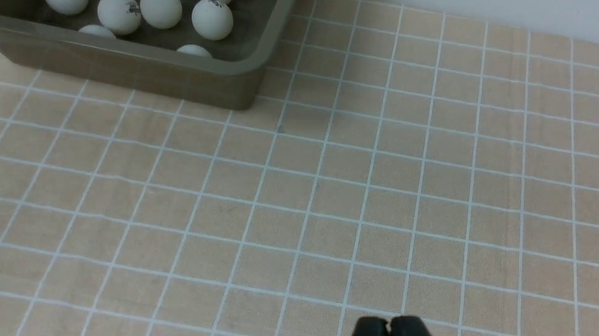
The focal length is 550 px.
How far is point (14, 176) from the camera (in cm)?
48.6
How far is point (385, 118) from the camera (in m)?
0.549
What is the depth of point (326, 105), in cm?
55.1
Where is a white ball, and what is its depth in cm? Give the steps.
Location: (213, 17)
Edges: (192, 19), (232, 19)
Apparent span = 232 - 192 = 40 px
True span ≈ 3.9 cm
Distance from the camera = focal length × true span / apparent span = 550 × 3.9 / 40 = 53.6 cm
